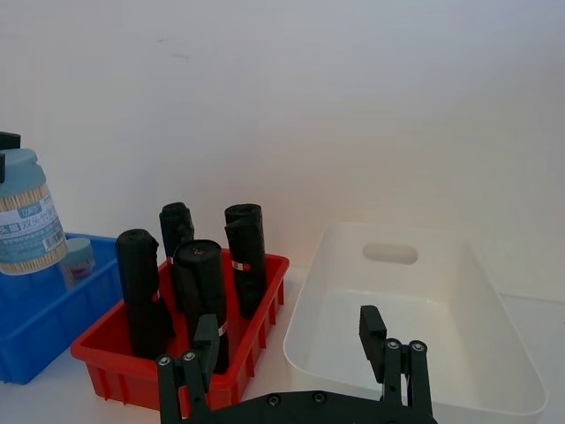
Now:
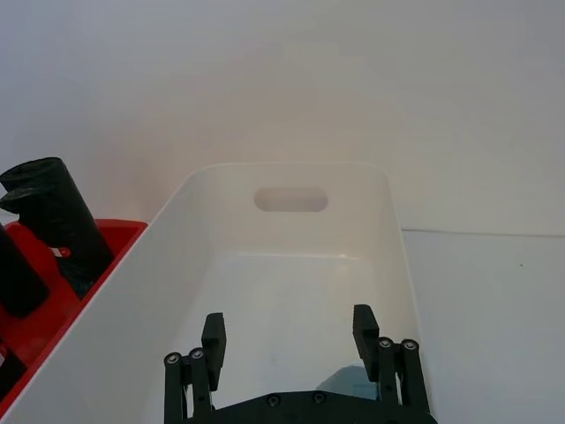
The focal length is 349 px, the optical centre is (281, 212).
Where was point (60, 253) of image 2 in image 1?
[242, 268]
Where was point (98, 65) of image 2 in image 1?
[262, 148]
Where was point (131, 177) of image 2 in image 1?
hidden
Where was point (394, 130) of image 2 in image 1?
[468, 212]
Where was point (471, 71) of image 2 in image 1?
[527, 179]
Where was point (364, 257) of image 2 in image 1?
[443, 303]
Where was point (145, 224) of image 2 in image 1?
[287, 260]
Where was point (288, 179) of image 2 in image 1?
[391, 239]
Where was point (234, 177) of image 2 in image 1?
[351, 233]
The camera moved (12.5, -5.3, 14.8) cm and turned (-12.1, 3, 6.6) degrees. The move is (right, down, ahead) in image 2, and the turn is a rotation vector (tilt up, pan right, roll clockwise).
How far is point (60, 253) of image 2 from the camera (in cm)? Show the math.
Same point in image 1: (242, 268)
Lens distortion: small
Without the rotation = (242, 268) rotated by (12.1, -3, -6.6) degrees = (226, 199)
Parallax in x = 226 - 60 = 166 px
Pixels from centre = 226 - 281 = -55 px
Depth = (focal length × move right - pixels from centre × move ahead) / parallax = (349 × 12.5 - (-55) × 14.8) / 166 = (4362.5 - (-814)) / 166 = 5176.5 / 166 = 31.2 cm
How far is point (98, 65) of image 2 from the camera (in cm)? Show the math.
Same point in image 1: (262, 148)
Lens distortion: small
Without the rotation = (262, 148) rotated by (12.1, -3, -6.6) degrees = (230, 71)
Parallax in x = 230 - 98 = 132 px
Pixels from centre = 230 - 281 = -51 px
Depth = (focal length × move right - pixels from centre × move ahead) / parallax = (349 × 12.5 - (-51) × 14.8) / 132 = (4362.5 - (-754.8)) / 132 = 5117.3 / 132 = 38.8 cm
